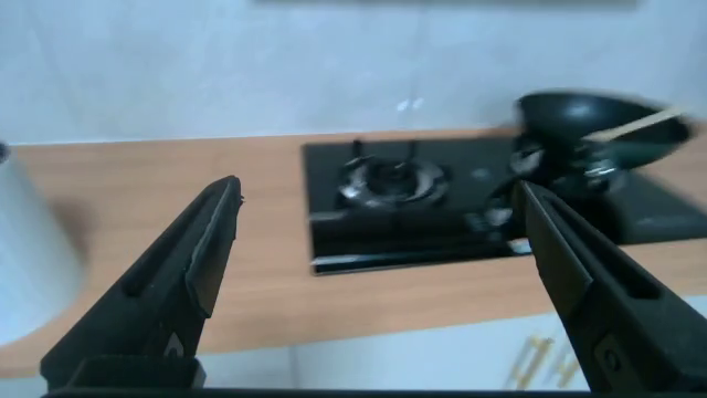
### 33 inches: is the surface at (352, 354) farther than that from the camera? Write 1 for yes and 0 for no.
0

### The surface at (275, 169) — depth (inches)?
About 28.4 inches.

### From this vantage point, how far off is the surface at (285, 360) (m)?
The depth is 0.436 metres.

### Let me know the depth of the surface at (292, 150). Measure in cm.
Roughly 78.5 centimetres.

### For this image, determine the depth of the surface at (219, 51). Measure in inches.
Its depth is about 29.7 inches.

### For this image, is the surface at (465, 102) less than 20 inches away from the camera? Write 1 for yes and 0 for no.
0

